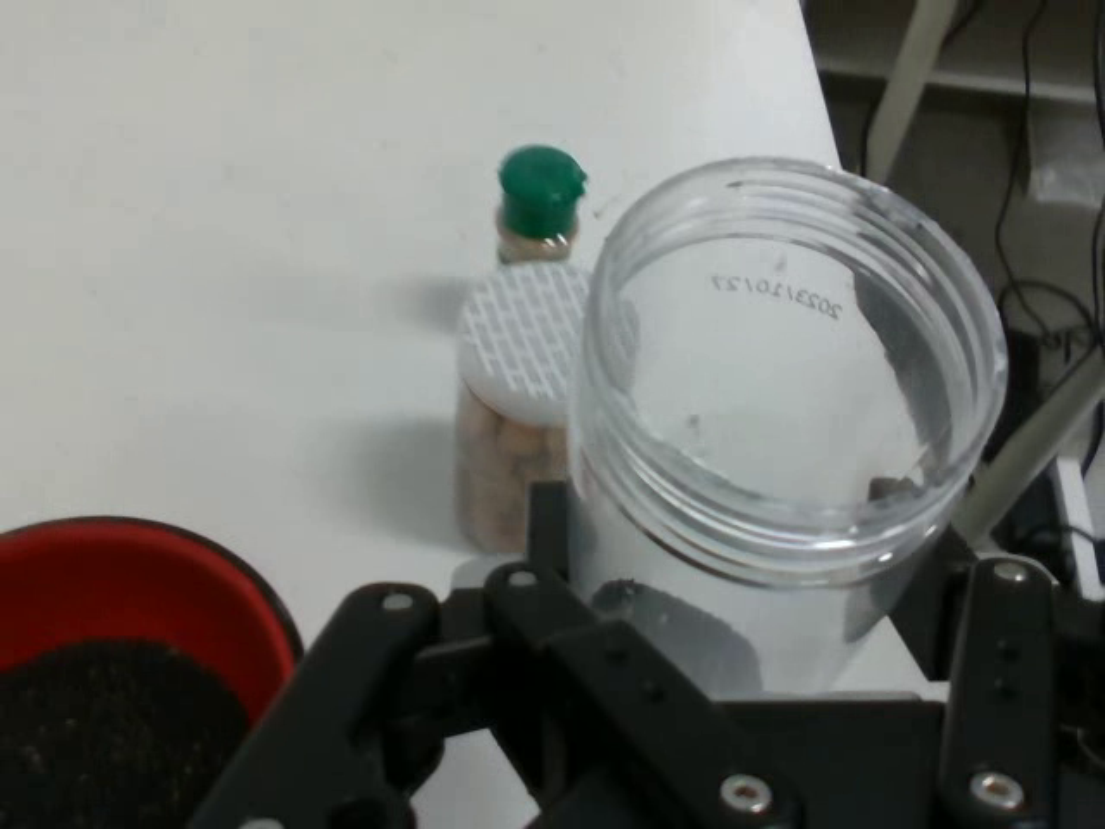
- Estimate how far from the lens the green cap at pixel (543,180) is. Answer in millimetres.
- Maybe 438 millimetres.
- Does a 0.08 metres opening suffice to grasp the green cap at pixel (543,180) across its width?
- yep
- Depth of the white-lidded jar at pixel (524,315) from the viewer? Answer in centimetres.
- 37.1 centimetres or so.
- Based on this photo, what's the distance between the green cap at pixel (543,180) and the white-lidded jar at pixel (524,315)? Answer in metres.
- About 0.093 metres.
